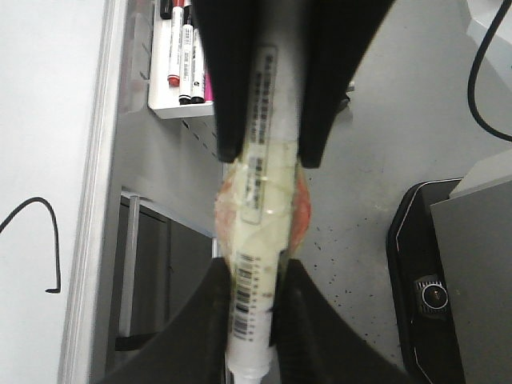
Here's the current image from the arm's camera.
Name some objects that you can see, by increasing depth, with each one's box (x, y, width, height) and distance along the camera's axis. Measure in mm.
1. black marker: [179, 6, 15, 99], 477 mm
2. red marker: [167, 0, 17, 86], 490 mm

